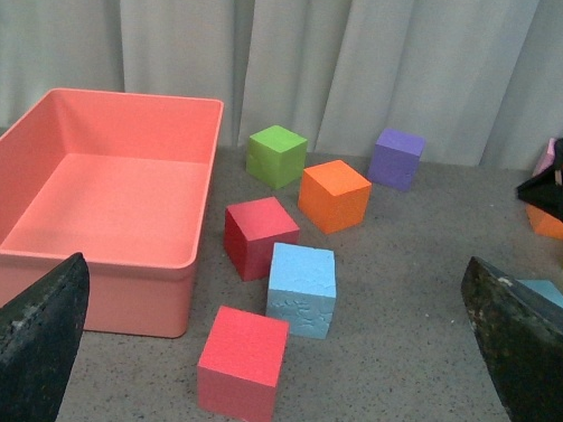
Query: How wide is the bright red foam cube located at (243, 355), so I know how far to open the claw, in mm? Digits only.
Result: 59
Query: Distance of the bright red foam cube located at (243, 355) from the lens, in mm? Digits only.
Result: 336
